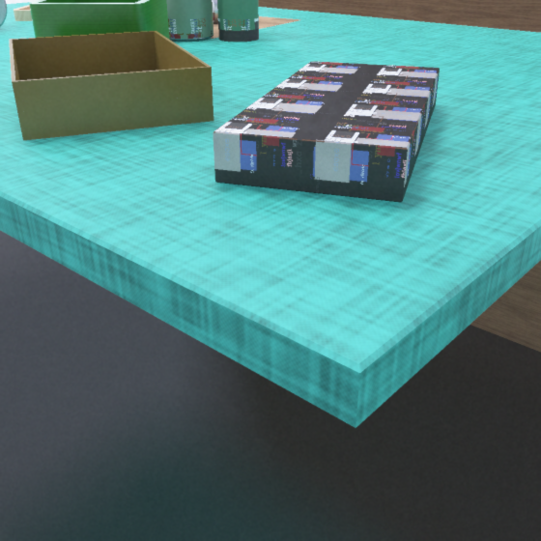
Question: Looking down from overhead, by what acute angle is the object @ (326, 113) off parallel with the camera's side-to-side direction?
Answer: 73 degrees

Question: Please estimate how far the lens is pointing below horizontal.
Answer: 28 degrees

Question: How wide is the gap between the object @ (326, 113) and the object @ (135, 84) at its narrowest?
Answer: 0.05 metres

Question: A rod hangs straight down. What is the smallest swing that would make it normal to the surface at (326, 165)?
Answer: 90 degrees

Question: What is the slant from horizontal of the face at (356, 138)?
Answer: 1 degree

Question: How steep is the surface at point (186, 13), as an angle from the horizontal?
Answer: 90 degrees

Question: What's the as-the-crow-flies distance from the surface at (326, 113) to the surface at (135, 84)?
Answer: 0.16 metres

